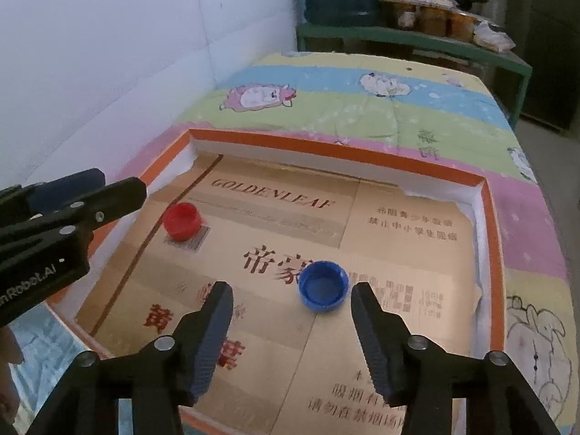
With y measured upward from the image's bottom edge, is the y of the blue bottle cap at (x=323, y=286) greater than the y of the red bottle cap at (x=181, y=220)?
No

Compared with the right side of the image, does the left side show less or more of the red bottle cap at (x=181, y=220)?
More

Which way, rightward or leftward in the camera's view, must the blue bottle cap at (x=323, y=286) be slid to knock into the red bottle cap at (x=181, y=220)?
Leftward

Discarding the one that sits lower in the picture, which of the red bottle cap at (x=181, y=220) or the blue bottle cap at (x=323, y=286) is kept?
The red bottle cap

